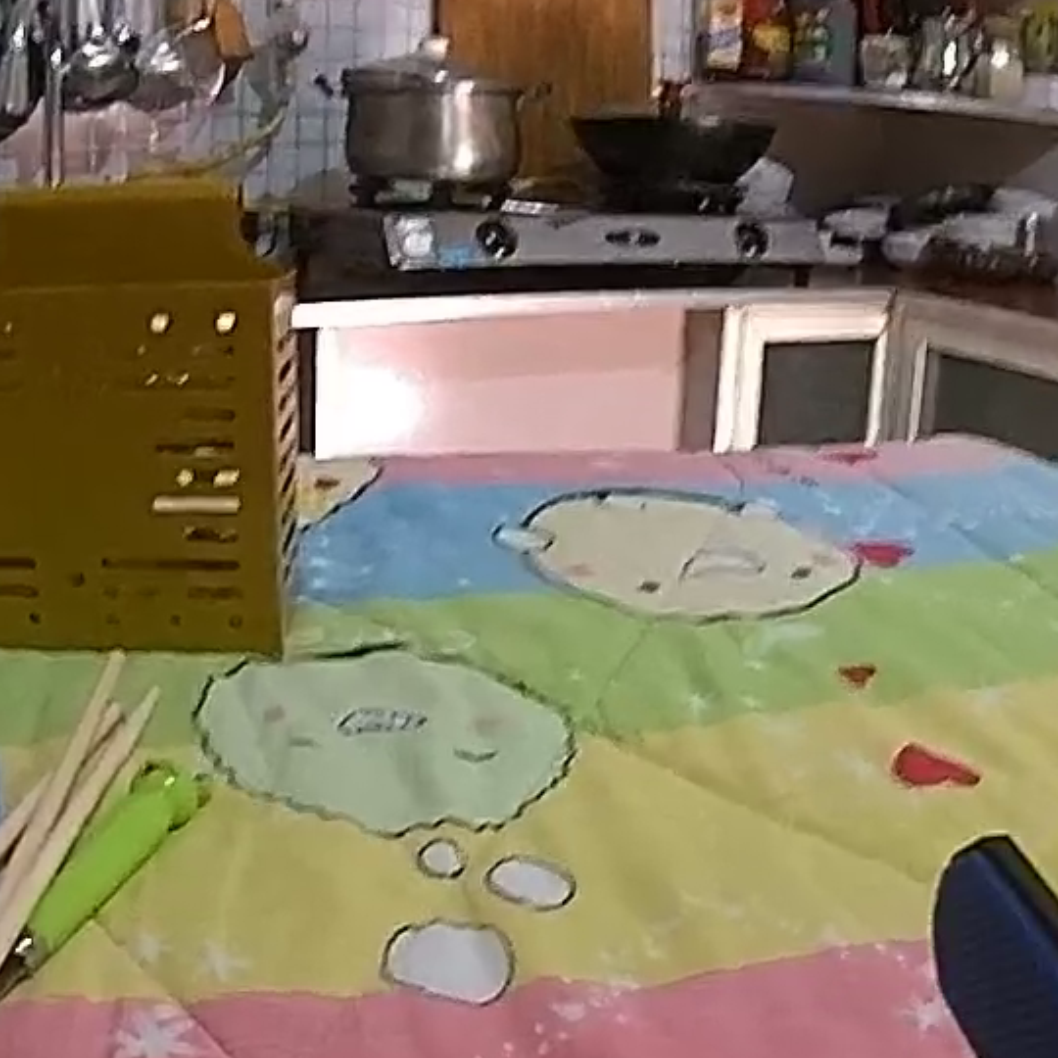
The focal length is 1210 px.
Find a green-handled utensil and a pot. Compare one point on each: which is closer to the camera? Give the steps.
Green-handled utensil: pixel (112, 865), depth ≈ 28.7 cm
Pot: pixel (433, 122), depth ≈ 153.1 cm
Compare the depths: 28.7 < 153.1
Answer: green-handled utensil
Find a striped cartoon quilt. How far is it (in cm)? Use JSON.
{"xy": [720, 774], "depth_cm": 33.6}
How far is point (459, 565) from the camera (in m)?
0.496
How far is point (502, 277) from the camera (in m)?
1.479
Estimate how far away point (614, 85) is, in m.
2.051
